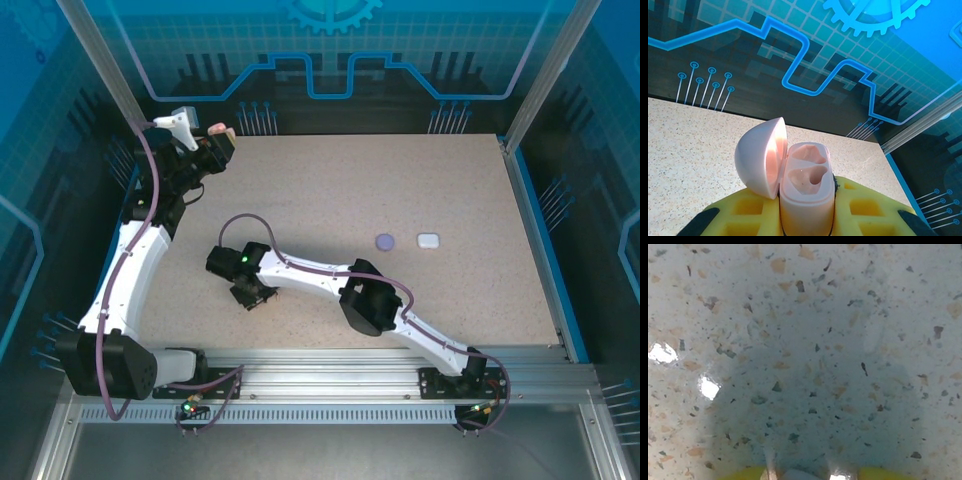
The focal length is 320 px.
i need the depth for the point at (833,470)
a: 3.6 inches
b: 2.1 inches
a

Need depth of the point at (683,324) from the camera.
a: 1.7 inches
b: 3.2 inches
b

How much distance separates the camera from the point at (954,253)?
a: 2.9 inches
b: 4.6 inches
a

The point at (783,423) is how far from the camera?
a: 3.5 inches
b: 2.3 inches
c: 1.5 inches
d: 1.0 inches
a

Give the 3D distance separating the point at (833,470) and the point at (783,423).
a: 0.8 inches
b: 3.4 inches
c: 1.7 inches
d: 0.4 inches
a

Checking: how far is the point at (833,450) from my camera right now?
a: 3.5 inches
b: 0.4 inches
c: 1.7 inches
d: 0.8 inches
a

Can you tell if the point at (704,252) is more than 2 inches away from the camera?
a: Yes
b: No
a

